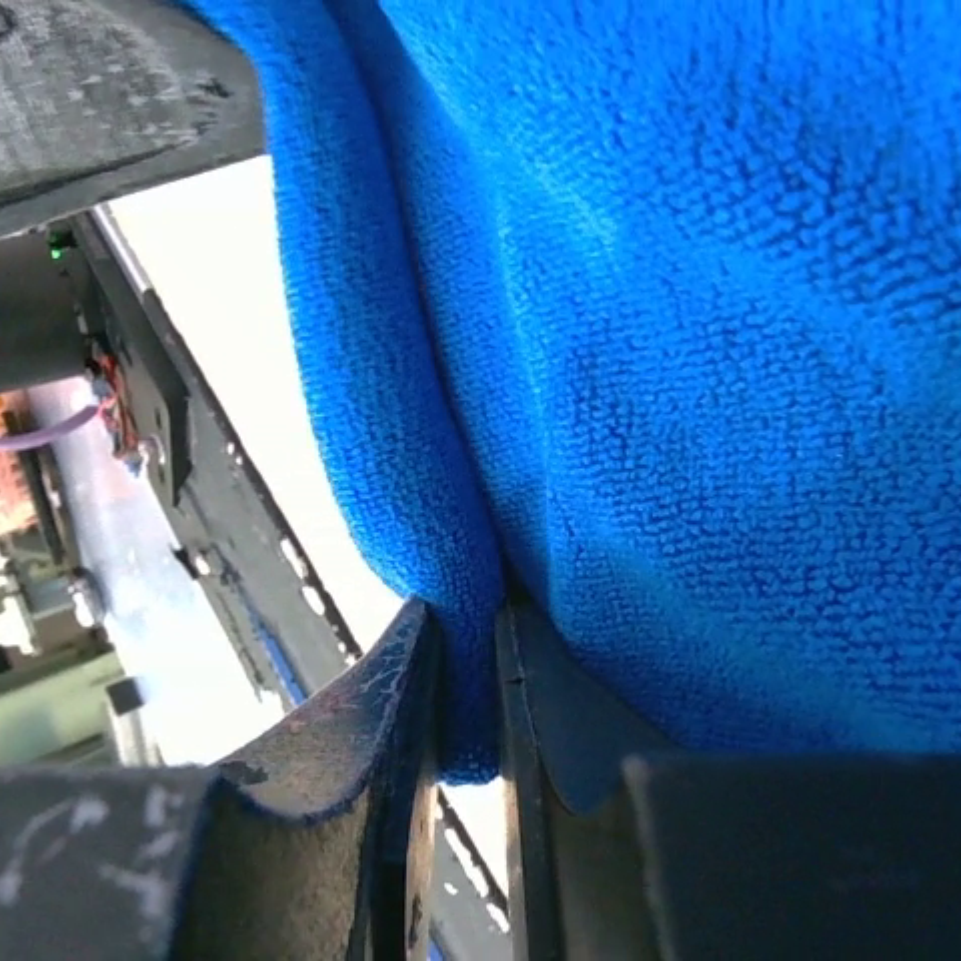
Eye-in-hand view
| end effector lateral offset to the dark blue towel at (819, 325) (centimeters; count right as positive) | 3.1 |
